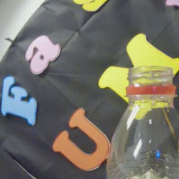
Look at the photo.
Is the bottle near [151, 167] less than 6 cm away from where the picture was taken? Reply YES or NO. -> NO
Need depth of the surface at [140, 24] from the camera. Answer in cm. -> The depth is 89.9 cm.
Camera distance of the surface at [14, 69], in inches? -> The surface at [14, 69] sits about 48.4 in away.
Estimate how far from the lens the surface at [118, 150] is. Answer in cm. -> 10.2 cm from the camera.
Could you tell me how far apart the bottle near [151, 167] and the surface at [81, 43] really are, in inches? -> About 39.3 in apart.
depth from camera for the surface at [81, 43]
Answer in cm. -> About 102.6 cm from the camera.
